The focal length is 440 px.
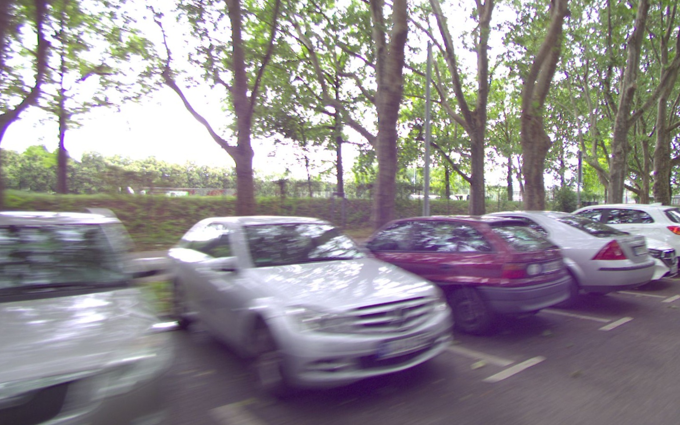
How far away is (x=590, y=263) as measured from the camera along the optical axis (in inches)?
247

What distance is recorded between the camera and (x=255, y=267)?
20.6 feet

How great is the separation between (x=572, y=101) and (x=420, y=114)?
2141 centimetres

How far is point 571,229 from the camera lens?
21.6ft

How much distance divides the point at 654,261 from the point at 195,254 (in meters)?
6.64

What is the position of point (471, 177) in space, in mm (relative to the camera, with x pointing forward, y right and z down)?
(23868, 7225, -1830)

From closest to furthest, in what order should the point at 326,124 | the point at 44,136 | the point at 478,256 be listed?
the point at 478,256 < the point at 44,136 < the point at 326,124

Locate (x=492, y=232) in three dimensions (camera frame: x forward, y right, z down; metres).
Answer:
(5.20, 1.83, 0.24)

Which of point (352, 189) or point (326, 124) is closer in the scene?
point (352, 189)

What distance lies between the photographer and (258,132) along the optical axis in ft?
84.4

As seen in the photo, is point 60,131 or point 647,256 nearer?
point 647,256

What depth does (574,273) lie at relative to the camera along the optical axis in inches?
255

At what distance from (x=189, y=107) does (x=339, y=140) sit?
17.5 meters

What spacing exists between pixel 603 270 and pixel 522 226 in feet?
4.61

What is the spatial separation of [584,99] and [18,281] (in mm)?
47164

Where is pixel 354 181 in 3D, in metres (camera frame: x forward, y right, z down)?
(20.12, 0.68, -1.38)

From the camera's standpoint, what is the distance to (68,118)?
25043mm

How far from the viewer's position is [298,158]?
89.8 ft

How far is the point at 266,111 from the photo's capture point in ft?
88.6

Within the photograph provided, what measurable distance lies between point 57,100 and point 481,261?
22.2 m

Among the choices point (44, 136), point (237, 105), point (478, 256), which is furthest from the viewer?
point (44, 136)

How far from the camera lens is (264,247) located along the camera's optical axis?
652cm

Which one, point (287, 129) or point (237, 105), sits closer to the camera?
point (237, 105)
